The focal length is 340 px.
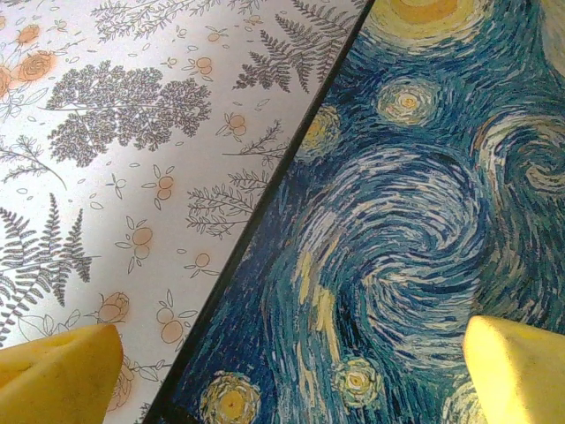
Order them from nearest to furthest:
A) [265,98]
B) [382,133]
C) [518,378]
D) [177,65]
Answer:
[518,378]
[382,133]
[265,98]
[177,65]

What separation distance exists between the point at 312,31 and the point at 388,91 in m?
0.153

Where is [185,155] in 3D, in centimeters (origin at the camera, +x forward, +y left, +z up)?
(22.7, 6.6, 3.8)

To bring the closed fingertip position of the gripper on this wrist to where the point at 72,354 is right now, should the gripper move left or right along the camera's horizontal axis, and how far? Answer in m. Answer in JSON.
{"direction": "left", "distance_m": 0.049}

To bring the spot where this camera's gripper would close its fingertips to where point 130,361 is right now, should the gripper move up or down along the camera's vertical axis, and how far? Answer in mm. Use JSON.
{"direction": "down", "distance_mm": 48}

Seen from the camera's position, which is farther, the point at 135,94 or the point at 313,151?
the point at 135,94

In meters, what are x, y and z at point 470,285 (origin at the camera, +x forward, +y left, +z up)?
(0.100, -0.054, -0.021)

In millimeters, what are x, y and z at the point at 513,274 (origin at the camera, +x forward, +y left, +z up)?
(100, -67, -18)

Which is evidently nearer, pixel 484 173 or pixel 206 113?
pixel 484 173

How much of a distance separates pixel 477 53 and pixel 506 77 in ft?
0.045

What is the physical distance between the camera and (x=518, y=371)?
73 millimetres

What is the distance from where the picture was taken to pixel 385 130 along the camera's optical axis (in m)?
0.119

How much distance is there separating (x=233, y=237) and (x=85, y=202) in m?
0.106

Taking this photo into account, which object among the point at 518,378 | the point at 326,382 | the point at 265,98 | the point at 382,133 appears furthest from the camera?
the point at 265,98

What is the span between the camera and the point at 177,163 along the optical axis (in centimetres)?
22.5

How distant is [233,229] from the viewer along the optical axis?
0.673 feet

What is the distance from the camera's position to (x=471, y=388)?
9.2 centimetres

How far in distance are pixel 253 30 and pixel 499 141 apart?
0.669 feet

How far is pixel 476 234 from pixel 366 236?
33 mm

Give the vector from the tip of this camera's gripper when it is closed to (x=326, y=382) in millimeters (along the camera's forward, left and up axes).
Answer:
(3, -10, -14)

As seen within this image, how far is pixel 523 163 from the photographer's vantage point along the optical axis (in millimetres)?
111

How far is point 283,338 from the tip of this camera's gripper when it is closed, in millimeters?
6

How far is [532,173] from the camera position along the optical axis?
0.359 ft

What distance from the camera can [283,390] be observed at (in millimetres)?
97

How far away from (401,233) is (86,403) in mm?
96

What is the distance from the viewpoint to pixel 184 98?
24.3 cm

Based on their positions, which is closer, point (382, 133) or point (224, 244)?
point (382, 133)
